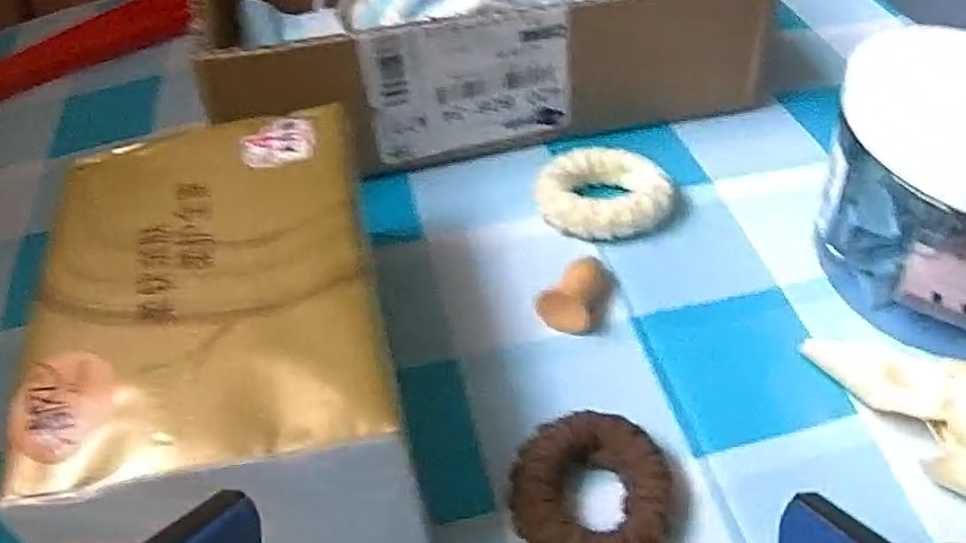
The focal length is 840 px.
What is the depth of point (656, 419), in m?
0.242
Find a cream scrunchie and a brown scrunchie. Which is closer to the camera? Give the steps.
Cream scrunchie: pixel (595, 219), depth ≈ 28.9 cm
Brown scrunchie: pixel (588, 438), depth ≈ 22.5 cm
Compare the depths: 22.5 < 28.9
Closer to the camera: brown scrunchie
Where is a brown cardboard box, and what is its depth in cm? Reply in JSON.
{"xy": [676, 51], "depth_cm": 31.9}
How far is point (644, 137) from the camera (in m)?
0.341
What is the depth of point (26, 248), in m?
0.308
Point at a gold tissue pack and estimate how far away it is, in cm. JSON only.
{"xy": [205, 335], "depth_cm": 18.7}
